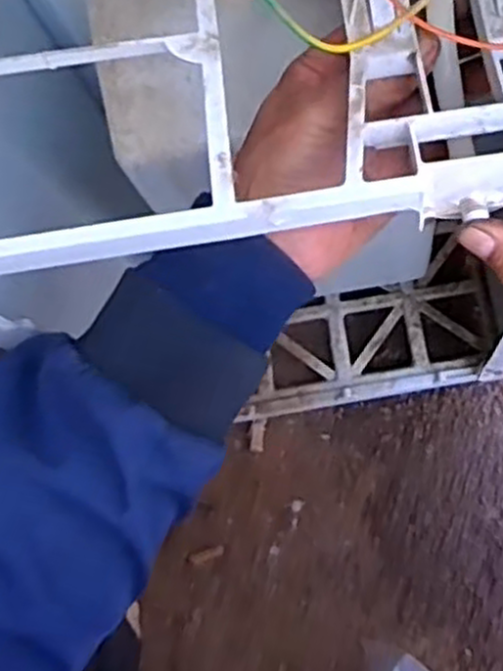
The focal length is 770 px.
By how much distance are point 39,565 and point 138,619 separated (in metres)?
0.461

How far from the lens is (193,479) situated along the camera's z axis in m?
0.360

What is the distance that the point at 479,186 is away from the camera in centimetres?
30.5

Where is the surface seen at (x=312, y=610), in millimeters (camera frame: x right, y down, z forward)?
(60, 245, 739)

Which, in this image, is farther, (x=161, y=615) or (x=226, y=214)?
(x=161, y=615)

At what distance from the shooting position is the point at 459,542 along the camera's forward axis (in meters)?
0.726

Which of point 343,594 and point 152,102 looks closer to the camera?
point 152,102

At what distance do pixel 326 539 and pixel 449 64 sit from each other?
523 mm

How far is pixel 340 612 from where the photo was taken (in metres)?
0.735

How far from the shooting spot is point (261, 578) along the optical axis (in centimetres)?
75.0

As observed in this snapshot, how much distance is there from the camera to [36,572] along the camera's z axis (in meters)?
0.327

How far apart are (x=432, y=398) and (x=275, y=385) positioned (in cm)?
15.3

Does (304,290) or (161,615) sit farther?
(161,615)

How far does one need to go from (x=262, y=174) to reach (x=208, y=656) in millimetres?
548

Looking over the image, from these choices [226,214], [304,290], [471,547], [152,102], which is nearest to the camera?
[226,214]

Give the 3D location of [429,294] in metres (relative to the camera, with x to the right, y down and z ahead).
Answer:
(0.178, -0.041, 0.755)

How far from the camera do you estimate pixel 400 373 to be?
2.413ft

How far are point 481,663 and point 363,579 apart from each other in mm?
125

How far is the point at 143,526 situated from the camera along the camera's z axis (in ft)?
1.141

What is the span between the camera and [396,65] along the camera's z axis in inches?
11.95

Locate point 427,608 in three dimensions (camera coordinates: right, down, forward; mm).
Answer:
(162, 244, 721)

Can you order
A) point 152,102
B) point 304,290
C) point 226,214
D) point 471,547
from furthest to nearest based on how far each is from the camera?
point 471,547, point 152,102, point 304,290, point 226,214

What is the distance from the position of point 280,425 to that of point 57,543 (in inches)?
17.89
